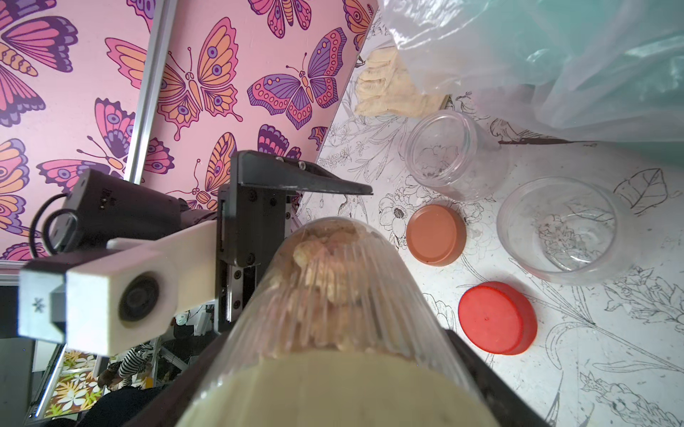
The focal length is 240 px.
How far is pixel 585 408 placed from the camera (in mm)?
216

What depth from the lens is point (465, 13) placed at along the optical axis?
108 mm

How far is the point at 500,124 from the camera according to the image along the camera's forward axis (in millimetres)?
315

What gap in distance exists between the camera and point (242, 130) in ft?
2.05

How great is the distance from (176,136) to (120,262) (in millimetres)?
577

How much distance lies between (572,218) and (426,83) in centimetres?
22.4

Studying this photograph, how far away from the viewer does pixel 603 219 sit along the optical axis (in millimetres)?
229

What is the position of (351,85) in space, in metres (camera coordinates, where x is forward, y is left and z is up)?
(0.598, -0.038, 0.289)

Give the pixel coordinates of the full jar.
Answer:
(333, 295)

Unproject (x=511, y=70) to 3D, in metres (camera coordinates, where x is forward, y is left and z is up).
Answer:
(0.129, -0.094, 0.070)

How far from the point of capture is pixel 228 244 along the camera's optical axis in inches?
6.19

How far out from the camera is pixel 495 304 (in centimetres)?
25.8

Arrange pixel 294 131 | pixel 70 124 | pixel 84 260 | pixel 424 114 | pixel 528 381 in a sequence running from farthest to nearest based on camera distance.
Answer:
pixel 294 131
pixel 70 124
pixel 424 114
pixel 528 381
pixel 84 260

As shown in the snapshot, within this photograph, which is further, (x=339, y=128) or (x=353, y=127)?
(x=339, y=128)

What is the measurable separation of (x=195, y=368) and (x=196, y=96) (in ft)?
2.03

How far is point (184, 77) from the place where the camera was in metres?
0.52

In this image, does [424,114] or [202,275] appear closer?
[202,275]

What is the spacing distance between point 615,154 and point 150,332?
382 millimetres
